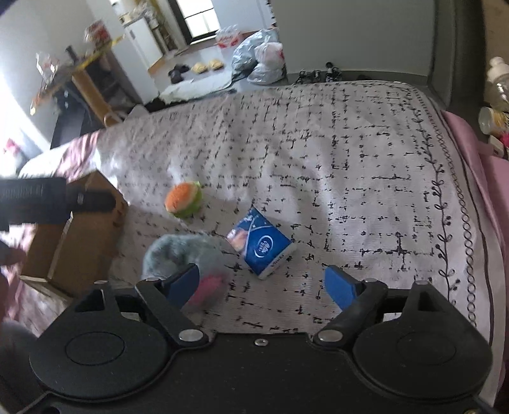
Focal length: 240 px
1. How wide must the gripper open to fit around the blue tissue pack?
roughly 4.7 centimetres
2. If I drew a straight line from the cardboard box at pixel x=71, y=255 to the blue tissue pack at pixel x=260, y=243, how long would it be?
roughly 24.6 centimetres
